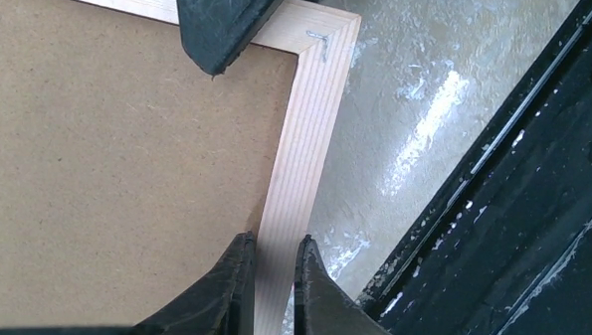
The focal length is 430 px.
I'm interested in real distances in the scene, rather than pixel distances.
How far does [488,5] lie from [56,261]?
22.0 centimetres

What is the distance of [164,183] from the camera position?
145 mm

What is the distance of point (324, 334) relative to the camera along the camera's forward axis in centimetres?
7.0

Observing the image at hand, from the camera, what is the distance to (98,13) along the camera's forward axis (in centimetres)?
13.2

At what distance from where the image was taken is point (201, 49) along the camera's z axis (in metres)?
0.12

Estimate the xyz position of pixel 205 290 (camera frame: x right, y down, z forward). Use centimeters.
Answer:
(-2.0, 2.7, 9.4)

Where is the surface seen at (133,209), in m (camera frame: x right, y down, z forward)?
(-0.056, 0.015, 0.148)

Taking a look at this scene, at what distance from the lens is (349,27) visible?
0.396 feet

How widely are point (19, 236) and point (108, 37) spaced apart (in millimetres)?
79

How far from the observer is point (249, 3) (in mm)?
106

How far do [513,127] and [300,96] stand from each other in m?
0.15

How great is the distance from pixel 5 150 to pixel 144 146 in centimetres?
4.8

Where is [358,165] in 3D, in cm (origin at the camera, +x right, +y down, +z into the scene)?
(3.3, -0.1, 22.2)

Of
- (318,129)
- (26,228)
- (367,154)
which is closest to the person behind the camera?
(318,129)

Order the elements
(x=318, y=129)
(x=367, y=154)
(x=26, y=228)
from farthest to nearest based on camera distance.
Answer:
(x=367, y=154) → (x=26, y=228) → (x=318, y=129)

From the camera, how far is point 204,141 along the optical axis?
140 mm

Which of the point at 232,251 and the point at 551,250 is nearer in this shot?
the point at 232,251

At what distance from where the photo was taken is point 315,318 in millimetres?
79

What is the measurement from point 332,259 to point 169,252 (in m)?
0.10

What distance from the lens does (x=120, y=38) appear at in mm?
133

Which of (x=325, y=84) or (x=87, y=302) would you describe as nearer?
(x=325, y=84)

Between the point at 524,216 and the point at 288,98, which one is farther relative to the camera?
the point at 524,216

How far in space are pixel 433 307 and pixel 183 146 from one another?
0.17 m
